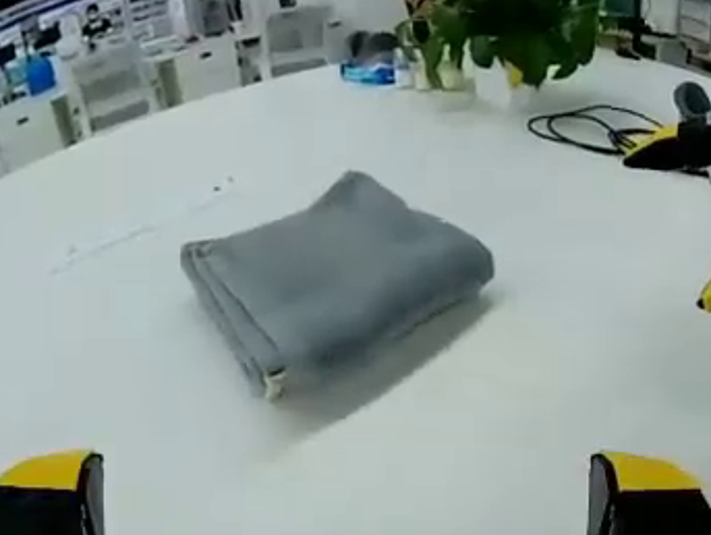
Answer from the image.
Query: Of the folded grey towel at pixel (334, 274) and the white table at pixel (338, 523), which is a longer way from the camera? Tell me briefly.
Result: That's the folded grey towel.
Query: Of the point at (175, 9) and the point at (131, 175), which is a longer way from the camera? Tell me briefly.
Result: That's the point at (175, 9).
Query: Of the point at (457, 156) and the point at (428, 108), which is a longer way from the camera? Tell me briefly.
Result: That's the point at (428, 108).
Query: Of the point at (481, 465) and the point at (415, 365), which is a longer way from the camera? Tell me briefly.
Result: That's the point at (415, 365).
Query: Length of the straight line joining the point at (457, 156) and the folded grey towel at pixel (334, 274), in centimetres? Tell me briefly.
Result: Approximately 32.8 cm.
Query: The point at (204, 266) is how far from the camera, in centimetres? Tell me briefly.
Result: Approximately 32.8 cm.
Query: I want to know how far the white table at pixel (338, 523) is from the point at (131, 175). Answer in centimetres. Tell me briefly.
Result: Around 61.9 cm.
